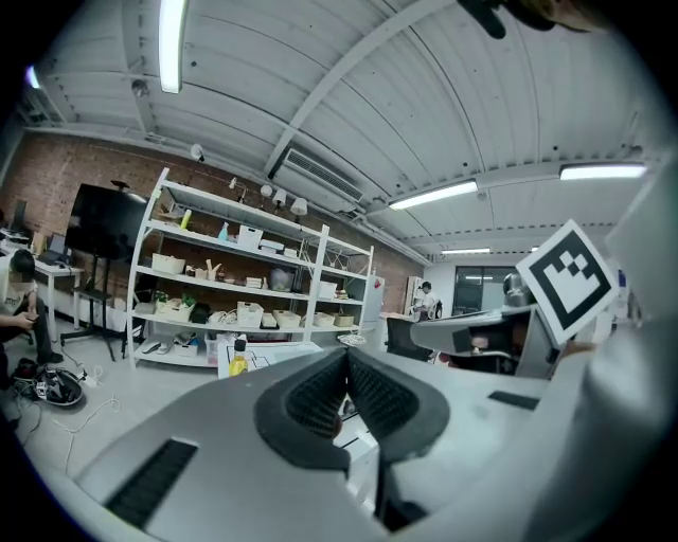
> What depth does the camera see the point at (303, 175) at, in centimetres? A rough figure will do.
Somewhere near 195 cm.
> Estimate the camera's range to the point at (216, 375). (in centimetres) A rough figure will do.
The point at (216, 375) sits about 129 cm away.
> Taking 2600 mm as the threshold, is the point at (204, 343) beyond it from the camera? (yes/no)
No.
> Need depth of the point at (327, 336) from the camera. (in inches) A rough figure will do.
It's roughly 111 in from the lens.
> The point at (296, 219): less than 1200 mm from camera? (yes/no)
No.
